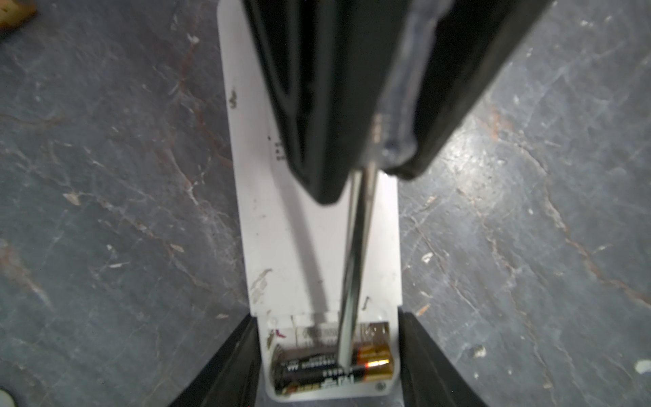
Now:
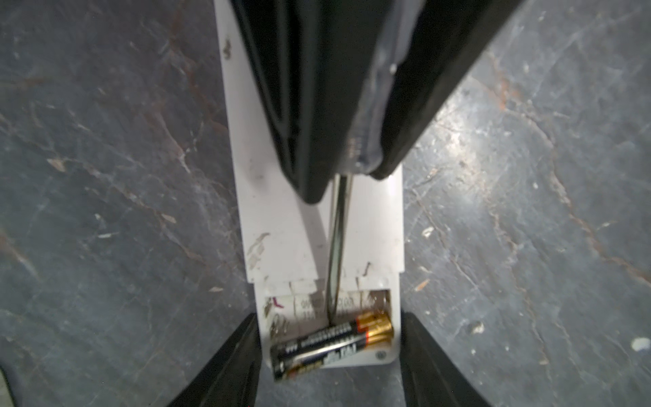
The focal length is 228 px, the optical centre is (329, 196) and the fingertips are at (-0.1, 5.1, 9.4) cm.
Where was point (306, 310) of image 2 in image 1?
[308, 340]
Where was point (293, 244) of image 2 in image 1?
[294, 280]
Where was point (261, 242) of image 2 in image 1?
[264, 278]
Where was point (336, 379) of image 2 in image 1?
[338, 405]
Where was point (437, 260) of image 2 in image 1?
[437, 285]
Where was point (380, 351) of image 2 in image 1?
[379, 383]
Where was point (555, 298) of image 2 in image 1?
[555, 321]
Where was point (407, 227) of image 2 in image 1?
[407, 254]
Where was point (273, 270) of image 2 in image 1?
[276, 304]
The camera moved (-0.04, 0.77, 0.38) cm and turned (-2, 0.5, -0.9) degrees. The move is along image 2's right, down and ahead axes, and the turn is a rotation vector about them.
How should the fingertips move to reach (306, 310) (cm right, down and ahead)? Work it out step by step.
In image 1: (308, 340)
Lens distortion: small, but non-square pixels can throw off triangulation
Depth by eye ≈ 8.7 cm
Right of the camera ≈ -0.9 cm
Down from the camera ≈ 4.1 cm
From the fingertips = (right, down, depth) - fingertips = (-0.9, 4.1, 8.7) - (-0.1, 5.1, 9.4) = (-0.8, -1.0, -0.7) cm
Between the fingers? maybe
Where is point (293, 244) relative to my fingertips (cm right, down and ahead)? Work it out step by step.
In image 1: (294, 280)
Lens distortion: small, but non-square pixels can throw off triangulation
Depth by eye ≈ 7.5 cm
Right of the camera = (x - centre x) · depth / focal length = (293 - 329) · 7.5 / 228 = -1.2 cm
Down from the camera = (y - centre y) · depth / focal length = (244 - 196) · 7.5 / 228 = 1.6 cm
From the fingertips = (right, down, depth) - fingertips = (-1.2, 1.6, 7.5) - (-0.1, 5.1, 9.4) = (-1.1, -3.5, -1.9) cm
Between the fingers? no
